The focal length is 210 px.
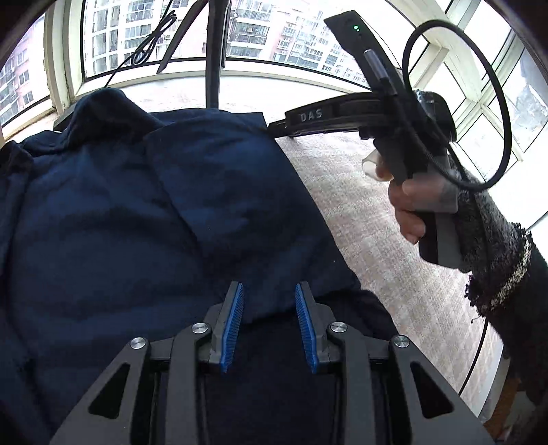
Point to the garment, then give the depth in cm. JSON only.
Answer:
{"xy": [136, 212], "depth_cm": 12.1}

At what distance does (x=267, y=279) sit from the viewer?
0.431 ft

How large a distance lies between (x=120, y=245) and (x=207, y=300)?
6.8 cm

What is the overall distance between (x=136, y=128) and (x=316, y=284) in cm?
19.9

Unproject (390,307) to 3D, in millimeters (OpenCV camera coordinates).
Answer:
(103, 65, 151)

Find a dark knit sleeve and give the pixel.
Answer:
(493, 246)

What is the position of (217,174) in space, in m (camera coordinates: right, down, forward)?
(-0.040, -0.042, 0.149)

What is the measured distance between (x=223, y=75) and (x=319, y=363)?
362 millimetres

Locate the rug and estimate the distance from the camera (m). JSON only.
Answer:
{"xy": [376, 219], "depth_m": 0.195}

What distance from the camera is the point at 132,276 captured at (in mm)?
107

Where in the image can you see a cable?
(506,119)

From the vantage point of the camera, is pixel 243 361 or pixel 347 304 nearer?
pixel 243 361

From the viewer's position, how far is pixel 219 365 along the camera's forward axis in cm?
6.1

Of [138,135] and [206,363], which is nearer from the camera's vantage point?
[206,363]

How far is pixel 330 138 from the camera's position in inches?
9.49

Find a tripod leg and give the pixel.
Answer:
(214, 51)

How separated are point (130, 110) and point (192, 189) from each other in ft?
0.35

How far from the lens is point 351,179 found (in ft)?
0.69

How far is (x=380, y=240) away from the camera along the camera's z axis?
0.18 meters

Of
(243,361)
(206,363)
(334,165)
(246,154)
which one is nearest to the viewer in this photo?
(206,363)

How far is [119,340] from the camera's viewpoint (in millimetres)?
86

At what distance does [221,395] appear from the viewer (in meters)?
0.09
